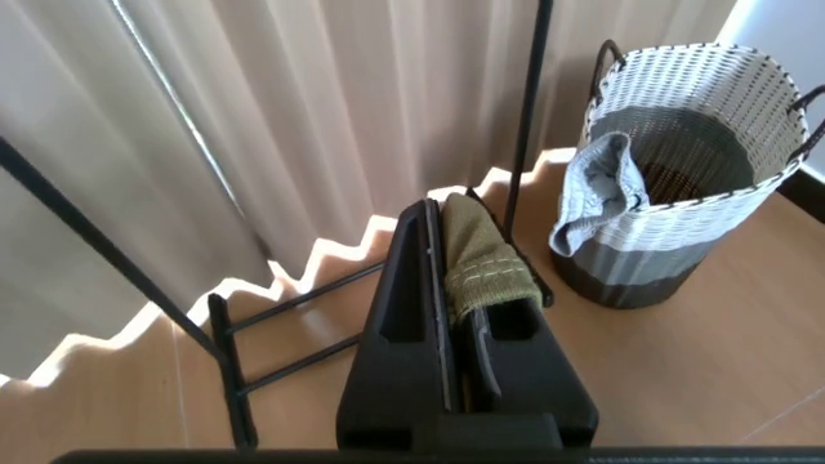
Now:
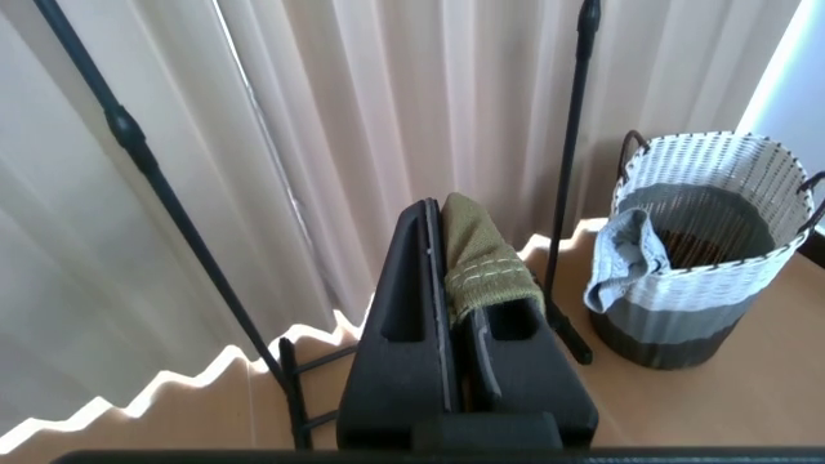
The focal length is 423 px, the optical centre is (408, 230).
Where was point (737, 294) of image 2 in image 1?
[716, 230]
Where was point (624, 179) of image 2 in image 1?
[597, 100]
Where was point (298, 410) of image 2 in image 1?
[232, 374]
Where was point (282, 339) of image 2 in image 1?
[212, 296]
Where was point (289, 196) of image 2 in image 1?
[189, 126]
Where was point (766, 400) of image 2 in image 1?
[725, 335]
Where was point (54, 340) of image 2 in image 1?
out of view
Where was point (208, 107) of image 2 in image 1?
out of view
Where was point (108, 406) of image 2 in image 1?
[7, 380]
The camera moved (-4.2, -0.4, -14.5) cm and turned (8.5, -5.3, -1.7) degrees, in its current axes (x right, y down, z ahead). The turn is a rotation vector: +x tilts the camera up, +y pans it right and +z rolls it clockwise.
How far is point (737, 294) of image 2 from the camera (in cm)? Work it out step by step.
Same point in image 1: (716, 230)
Lens distortion: small
Without the rotation = (716, 230) rotated by (-8.5, 5.3, 1.7) degrees = (784, 306)
Disparity in x = 784 − 737 = 47 px
Pixels from centre = 784 − 408 = 376 px
Depth = (focal length × move right − pixels from centre × move ahead) ÷ disparity = (423 × (-4.2) − 376 × (-14.5)) ÷ 47 = (-1776.6 − (-5452)) ÷ 47 = 3675.4 ÷ 47 = 78.2 cm
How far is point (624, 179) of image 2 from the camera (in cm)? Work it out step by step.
Same point in image 1: (597, 100)
Lens distortion: small
Without the rotation = (597, 100) rotated by (-8.5, 5.3, 1.7) degrees = (642, 168)
Disparity in x = 642 − 624 = 18 px
Pixels from centre = 642 − 408 = 234 px
Depth = (focal length × move right − pixels from centre × move ahead) ÷ disparity = (423 × (-4.2) − 234 × (-14.5)) ÷ 18 = (-1776.6 − (-3393)) ÷ 18 = 1616.4 ÷ 18 = 89.8 cm
